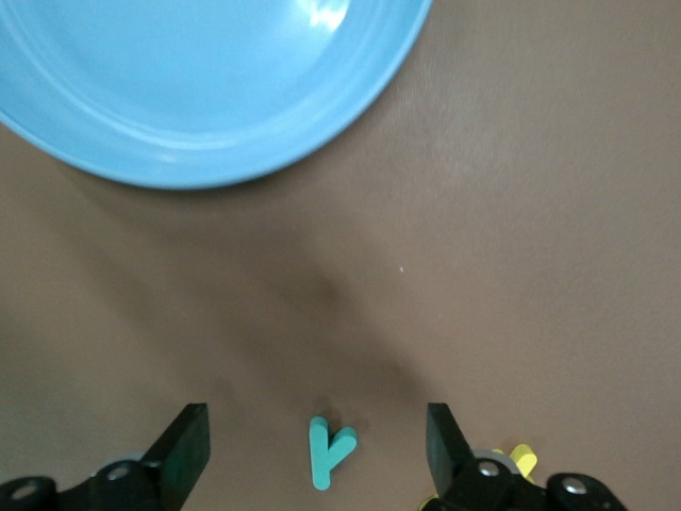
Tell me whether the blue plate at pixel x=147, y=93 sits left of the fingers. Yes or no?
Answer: Yes
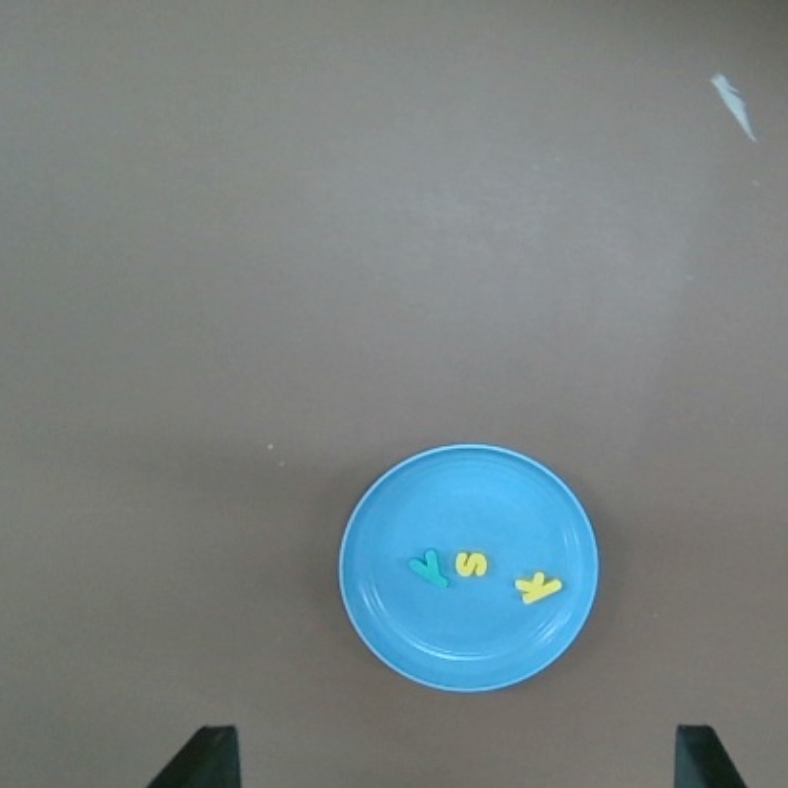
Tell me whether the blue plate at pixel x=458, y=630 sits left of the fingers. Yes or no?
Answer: Yes
